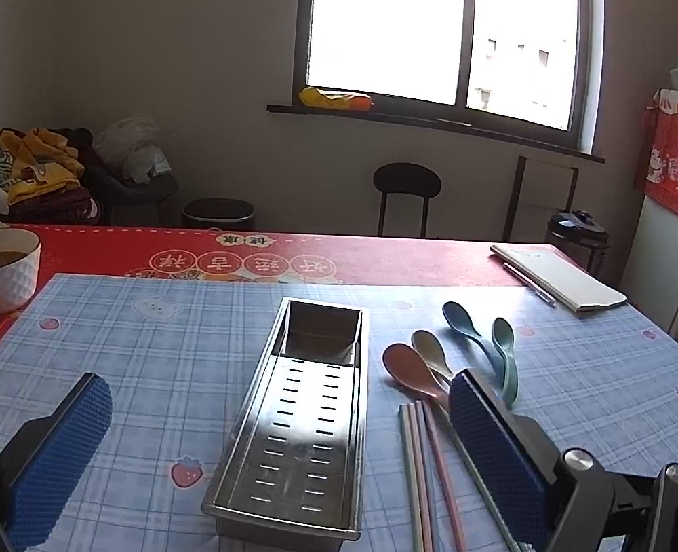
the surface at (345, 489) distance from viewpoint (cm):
28
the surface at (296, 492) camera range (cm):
28
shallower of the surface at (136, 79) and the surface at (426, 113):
surface at (136, 79)
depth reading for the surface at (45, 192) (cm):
75
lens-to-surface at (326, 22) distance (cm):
136
